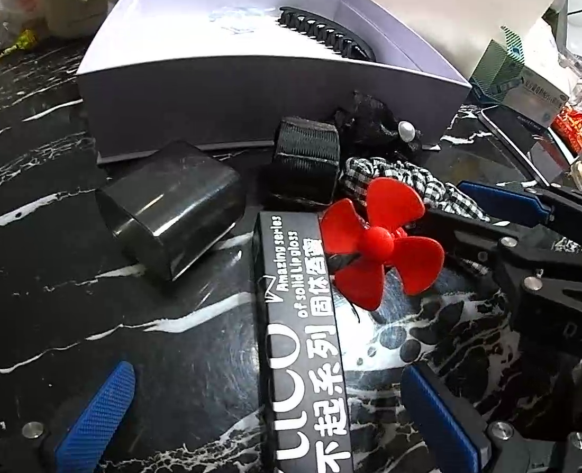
3D distance between pixel (x=478, y=287) and pixel (x=210, y=10) (m) = 0.344
lens-to-pixel (x=478, y=287) distance (m) = 0.158
pixel (x=305, y=280) depth (m) = 0.119
sensor-to-pixel (x=296, y=409) distance (m) = 0.093
